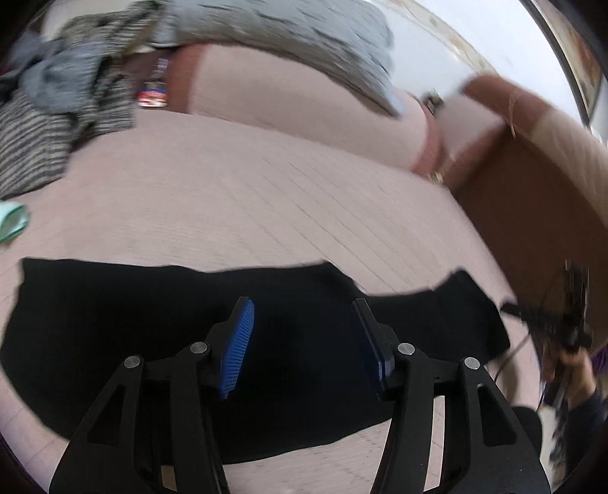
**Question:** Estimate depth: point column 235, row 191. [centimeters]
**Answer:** 27.7 centimeters

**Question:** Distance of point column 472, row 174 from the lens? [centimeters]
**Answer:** 62.3 centimeters

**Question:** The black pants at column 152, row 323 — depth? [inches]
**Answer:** 5.0 inches

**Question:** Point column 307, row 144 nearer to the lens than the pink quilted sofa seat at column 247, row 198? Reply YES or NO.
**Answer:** NO

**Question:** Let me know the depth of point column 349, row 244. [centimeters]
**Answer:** 28.6 centimeters

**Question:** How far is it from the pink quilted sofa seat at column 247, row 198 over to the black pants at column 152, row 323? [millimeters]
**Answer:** 190 millimeters

